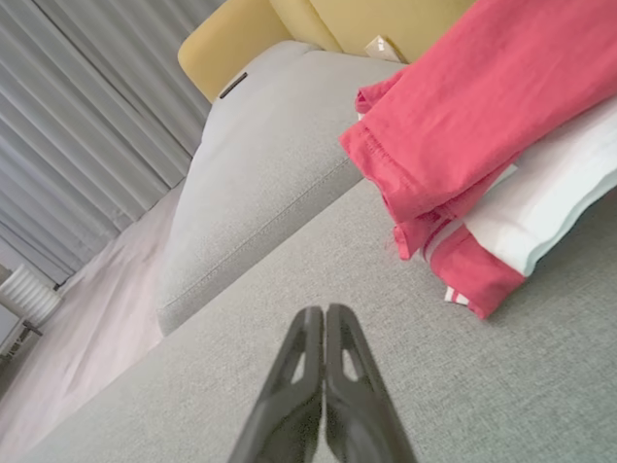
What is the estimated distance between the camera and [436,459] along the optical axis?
171 millimetres

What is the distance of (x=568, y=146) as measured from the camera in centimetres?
19.6

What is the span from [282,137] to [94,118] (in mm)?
3342

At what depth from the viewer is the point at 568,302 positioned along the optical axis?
186 millimetres

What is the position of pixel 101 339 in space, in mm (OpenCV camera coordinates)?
(-901, 472, 2058)

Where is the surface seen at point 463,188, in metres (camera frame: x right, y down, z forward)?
(0.067, -0.018, 0.208)

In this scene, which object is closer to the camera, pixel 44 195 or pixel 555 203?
pixel 555 203

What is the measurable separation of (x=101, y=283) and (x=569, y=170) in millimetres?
3139

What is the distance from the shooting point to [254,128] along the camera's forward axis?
1.023 meters

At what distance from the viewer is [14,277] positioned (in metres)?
3.208

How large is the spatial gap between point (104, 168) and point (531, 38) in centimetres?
399.7

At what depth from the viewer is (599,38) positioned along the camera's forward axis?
0.211m

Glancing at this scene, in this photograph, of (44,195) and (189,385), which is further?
(44,195)

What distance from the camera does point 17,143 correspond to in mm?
3674

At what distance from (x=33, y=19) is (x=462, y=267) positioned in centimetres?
402.2

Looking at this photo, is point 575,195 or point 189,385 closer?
point 575,195

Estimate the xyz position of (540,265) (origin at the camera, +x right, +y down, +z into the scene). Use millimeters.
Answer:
(103, 15, 209)

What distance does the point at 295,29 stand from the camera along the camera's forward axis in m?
2.224

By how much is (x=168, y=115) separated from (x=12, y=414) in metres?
2.390

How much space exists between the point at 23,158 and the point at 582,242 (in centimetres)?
422.6

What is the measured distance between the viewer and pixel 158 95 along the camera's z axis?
3706 mm

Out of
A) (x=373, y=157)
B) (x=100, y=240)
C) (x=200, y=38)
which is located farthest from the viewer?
(x=100, y=240)

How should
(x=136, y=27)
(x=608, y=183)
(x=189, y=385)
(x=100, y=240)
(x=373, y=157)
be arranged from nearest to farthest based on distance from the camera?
(x=608, y=183) → (x=373, y=157) → (x=189, y=385) → (x=136, y=27) → (x=100, y=240)
